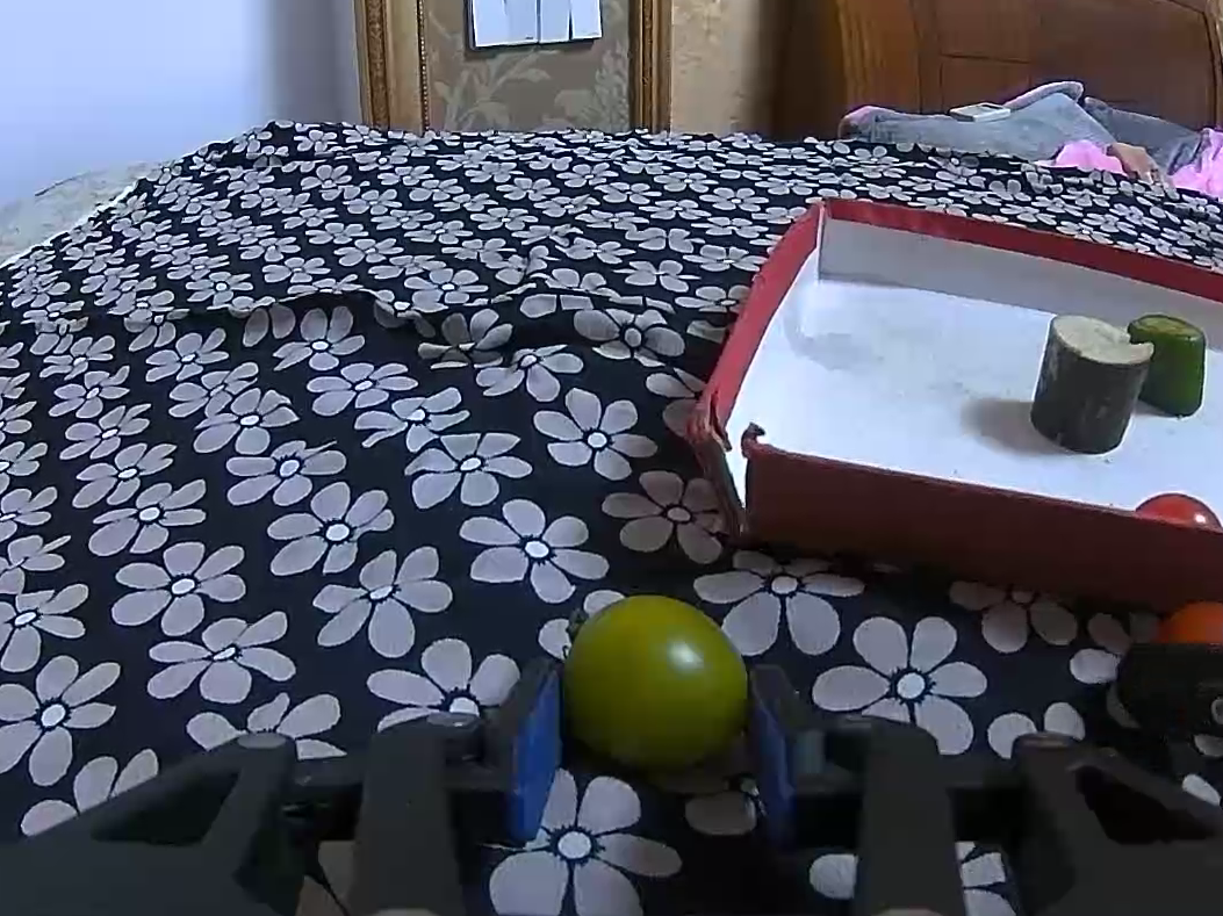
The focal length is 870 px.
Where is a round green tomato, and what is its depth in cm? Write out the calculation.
Position in the image: (656, 689)
Edge pixels: (654, 597), (654, 767)
Apparent size = 767 - 597 = 170 px
True size ≈ 2.9 cm
Depth = focal length * true size / apparent size = 870 * 2.9 / 170 = 14.8 cm
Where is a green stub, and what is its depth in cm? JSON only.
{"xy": [1179, 363], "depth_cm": 26.5}
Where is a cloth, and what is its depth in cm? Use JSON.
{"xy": [301, 442], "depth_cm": 25.3}
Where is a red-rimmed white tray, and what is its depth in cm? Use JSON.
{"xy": [862, 411], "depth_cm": 26.8}
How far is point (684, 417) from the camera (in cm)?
26.2
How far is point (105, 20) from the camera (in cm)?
66.8
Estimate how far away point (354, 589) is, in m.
0.197
